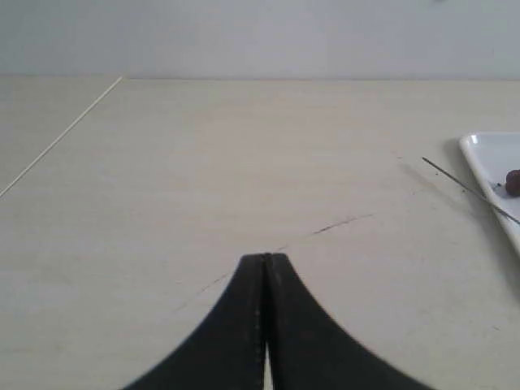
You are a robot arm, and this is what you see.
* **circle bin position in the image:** Not in the image.
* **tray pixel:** (491, 158)
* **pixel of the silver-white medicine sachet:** Not found.
